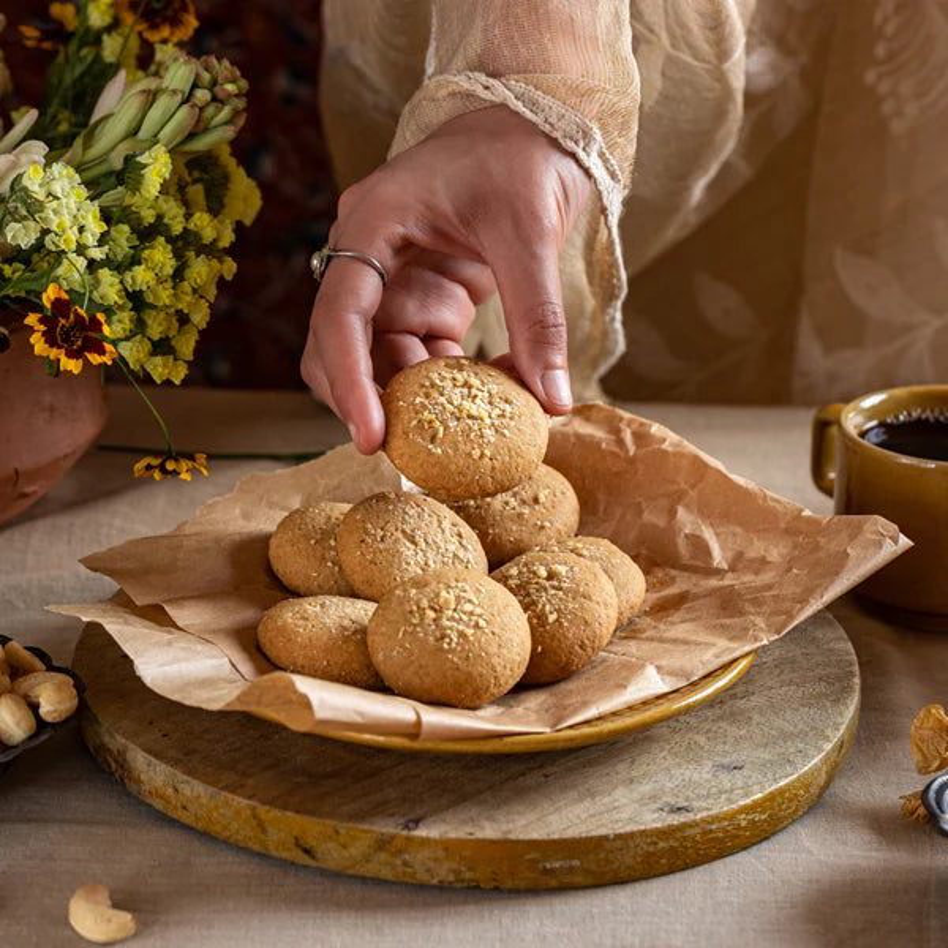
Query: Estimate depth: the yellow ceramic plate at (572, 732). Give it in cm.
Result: 56.4 centimeters.
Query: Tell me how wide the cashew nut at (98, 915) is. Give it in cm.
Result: 1.3 centimeters.
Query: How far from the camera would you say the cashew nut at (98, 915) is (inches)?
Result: 21.0 inches.
